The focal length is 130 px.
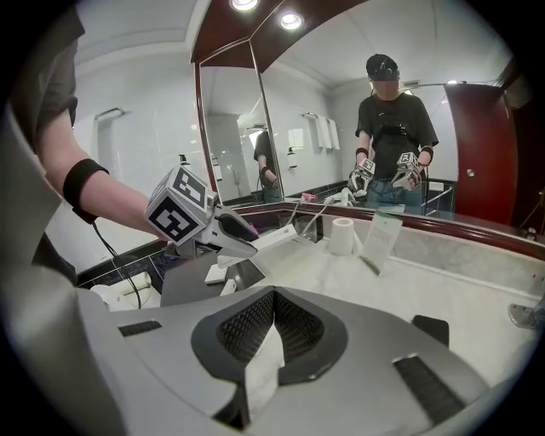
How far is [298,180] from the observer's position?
111.2cm

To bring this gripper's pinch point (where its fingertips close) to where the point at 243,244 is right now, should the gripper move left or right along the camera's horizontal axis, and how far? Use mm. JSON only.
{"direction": "left", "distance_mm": 50}

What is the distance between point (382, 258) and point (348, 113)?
1.834m

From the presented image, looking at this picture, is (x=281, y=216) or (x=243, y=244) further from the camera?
(x=281, y=216)

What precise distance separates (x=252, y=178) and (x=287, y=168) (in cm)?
104.6

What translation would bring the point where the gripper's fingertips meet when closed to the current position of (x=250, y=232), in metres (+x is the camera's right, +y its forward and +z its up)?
(-0.043, 0.164, 0.026)

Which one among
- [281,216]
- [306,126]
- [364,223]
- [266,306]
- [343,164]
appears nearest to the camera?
[266,306]

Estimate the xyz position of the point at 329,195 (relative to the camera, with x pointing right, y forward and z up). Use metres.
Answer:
(0.665, 1.471, 0.304)

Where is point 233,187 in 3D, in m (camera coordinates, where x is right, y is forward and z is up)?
(-0.607, 1.844, 0.492)

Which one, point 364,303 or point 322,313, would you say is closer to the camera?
point 322,313

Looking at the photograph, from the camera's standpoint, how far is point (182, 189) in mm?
140

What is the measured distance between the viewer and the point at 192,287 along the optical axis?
13.30 inches

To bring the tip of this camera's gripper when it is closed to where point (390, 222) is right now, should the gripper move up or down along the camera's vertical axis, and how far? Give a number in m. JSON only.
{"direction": "up", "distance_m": 0.048}

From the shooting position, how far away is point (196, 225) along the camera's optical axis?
14.9 cm

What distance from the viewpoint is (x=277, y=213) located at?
0.664 meters

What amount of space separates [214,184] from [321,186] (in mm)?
1103

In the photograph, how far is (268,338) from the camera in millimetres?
184

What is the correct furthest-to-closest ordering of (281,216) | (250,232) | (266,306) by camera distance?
(281,216) > (250,232) > (266,306)

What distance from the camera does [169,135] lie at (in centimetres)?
49.5

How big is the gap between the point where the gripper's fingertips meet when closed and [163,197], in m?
0.145

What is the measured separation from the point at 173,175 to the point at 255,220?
0.577 m

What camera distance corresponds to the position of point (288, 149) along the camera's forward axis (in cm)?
99.5

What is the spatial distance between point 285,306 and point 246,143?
2.150m

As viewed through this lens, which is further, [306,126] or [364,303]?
[306,126]

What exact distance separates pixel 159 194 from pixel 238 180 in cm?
187.7

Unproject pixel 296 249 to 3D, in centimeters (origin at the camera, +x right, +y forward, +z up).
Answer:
(6.8, 38.1, -8.9)

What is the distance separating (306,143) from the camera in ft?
3.661
